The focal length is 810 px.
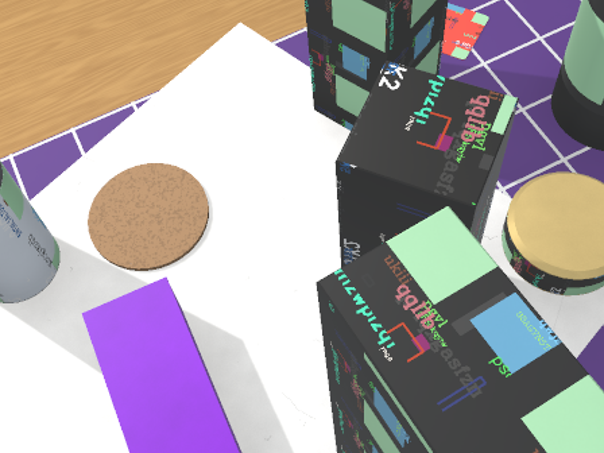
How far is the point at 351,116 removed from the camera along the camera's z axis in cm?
63.5

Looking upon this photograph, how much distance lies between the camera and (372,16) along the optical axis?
1.715 ft

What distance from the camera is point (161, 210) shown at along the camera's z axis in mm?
624

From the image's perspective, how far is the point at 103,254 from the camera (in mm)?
609

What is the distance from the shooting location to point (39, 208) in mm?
638

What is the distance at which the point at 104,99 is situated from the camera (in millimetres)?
1716

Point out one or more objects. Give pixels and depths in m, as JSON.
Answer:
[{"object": "box", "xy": [419, 157], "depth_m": 0.404}, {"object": "block", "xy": [165, 399], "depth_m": 0.499}, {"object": "coaster", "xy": [148, 216], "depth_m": 0.623}]

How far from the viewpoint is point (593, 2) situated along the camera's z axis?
0.536m

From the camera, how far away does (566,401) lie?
0.825 ft
